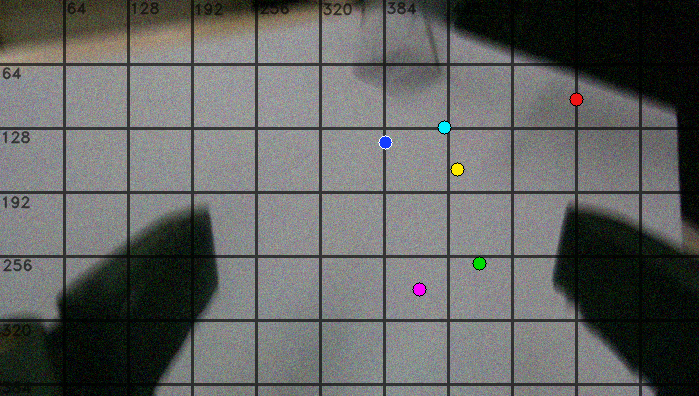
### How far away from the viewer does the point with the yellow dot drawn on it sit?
303 millimeters

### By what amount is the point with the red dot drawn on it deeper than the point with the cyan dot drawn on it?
123 millimeters

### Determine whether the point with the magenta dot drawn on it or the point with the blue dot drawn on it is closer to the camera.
The point with the magenta dot drawn on it

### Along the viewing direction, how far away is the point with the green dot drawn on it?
226 millimeters

